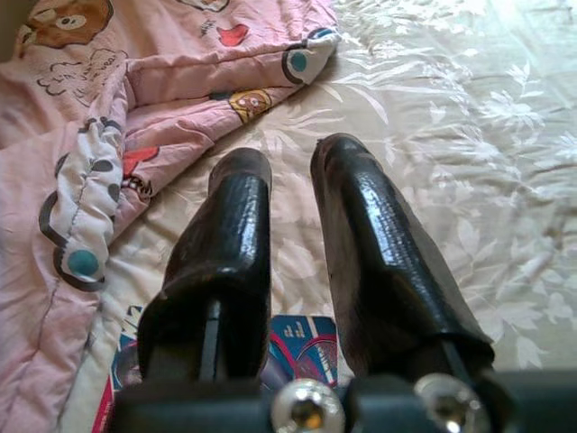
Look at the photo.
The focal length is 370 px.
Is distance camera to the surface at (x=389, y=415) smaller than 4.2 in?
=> Yep.
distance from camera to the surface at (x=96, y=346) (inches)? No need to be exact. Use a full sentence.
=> The surface at (x=96, y=346) is at a depth of 14 in.
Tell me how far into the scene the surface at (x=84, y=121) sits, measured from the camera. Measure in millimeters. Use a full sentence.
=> Seen from the camera, the surface at (x=84, y=121) lies at a depth of 433 mm.
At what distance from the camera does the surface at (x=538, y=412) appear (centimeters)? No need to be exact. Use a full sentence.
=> Relative to the camera, the surface at (x=538, y=412) sits at a depth of 5 cm.
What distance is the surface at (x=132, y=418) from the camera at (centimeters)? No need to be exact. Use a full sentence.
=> Relative to the camera, the surface at (x=132, y=418) sits at a depth of 5 cm.
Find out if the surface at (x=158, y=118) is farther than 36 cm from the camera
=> Yep.
